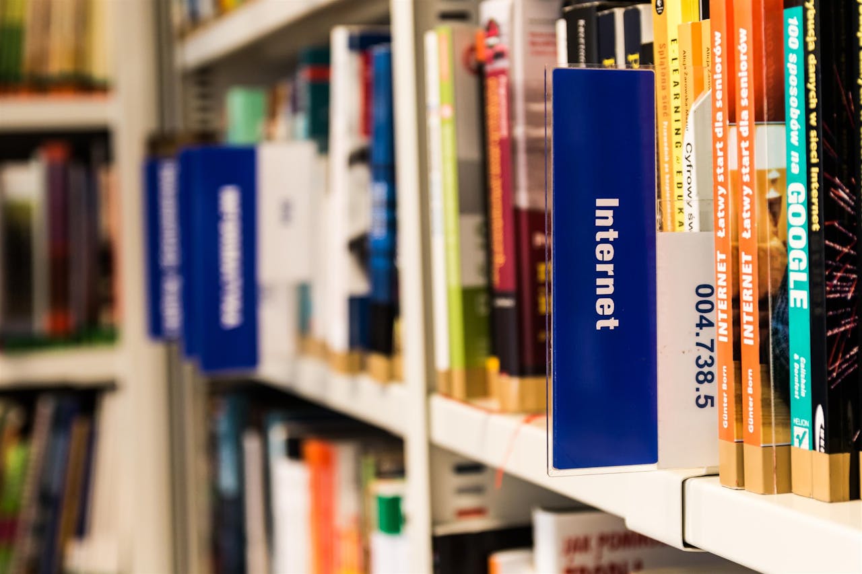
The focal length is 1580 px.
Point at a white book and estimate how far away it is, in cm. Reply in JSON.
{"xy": [436, 203], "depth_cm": 101.4}
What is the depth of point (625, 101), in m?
0.75
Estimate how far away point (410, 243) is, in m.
1.05
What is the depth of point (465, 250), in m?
1.00
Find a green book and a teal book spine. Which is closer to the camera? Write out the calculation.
Green book: at (463, 211), depth ≈ 99.5 cm
Teal book spine: at (798, 227), depth ≈ 73.6 cm
Depths: 73.6 < 99.5
Answer: teal book spine
